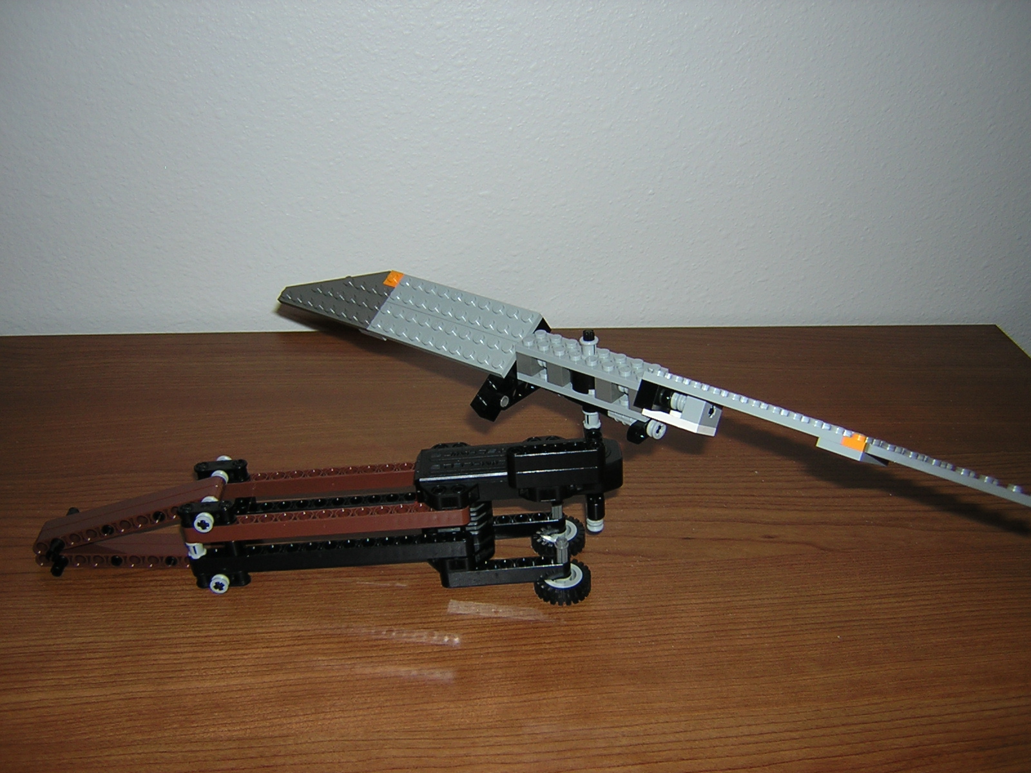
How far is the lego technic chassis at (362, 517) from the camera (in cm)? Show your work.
Edge pixels: (36, 558), (603, 517)
True size ≈ 23.9 cm
Apparent size = √((603 − 36)² + (558 − 517)²) = 568 px
Focal length ≈ 1070 px
Depth = focal length × true size ÷ apparent size = 1070 × 23.9 ÷ 568 = 45.0 cm
